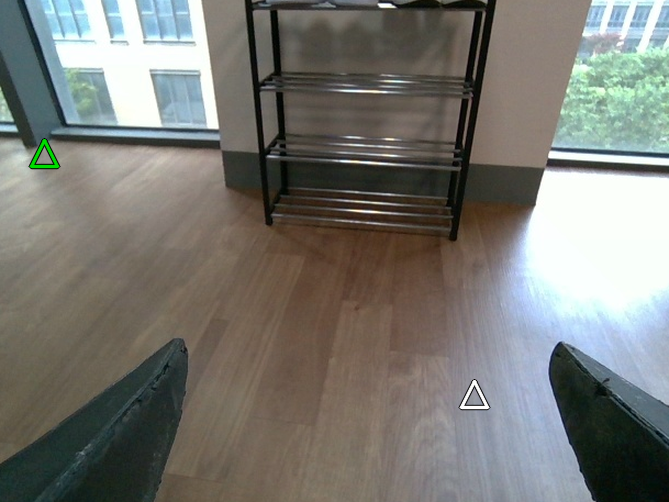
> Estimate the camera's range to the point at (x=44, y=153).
The point at (x=44, y=153) sits about 157.8 cm away.
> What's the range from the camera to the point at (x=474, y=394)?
69.8 cm, roughly.
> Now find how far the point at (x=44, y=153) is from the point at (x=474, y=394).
My estimate is 166.0 cm.
